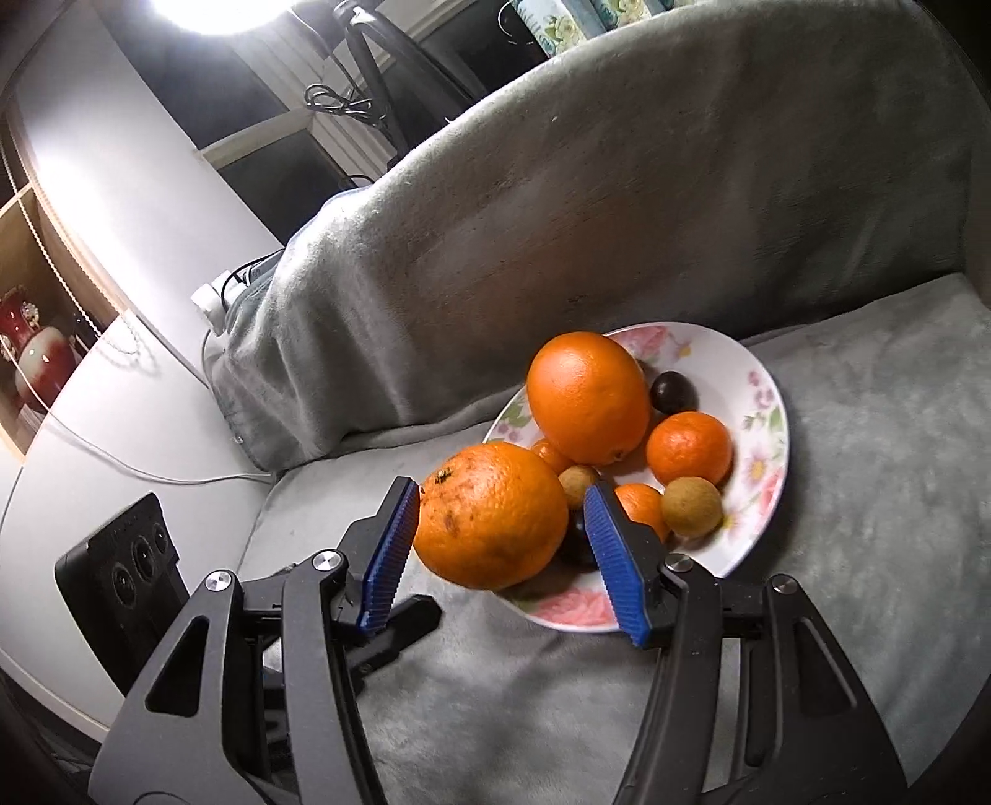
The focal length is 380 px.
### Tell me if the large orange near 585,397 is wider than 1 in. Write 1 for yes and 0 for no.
1

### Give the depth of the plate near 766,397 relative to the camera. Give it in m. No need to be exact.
0.14 m

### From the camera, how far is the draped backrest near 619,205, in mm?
172 mm

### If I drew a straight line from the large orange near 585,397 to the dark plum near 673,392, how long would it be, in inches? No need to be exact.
2 in

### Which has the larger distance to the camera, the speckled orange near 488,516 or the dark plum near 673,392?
the dark plum

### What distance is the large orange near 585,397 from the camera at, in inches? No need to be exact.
7 in

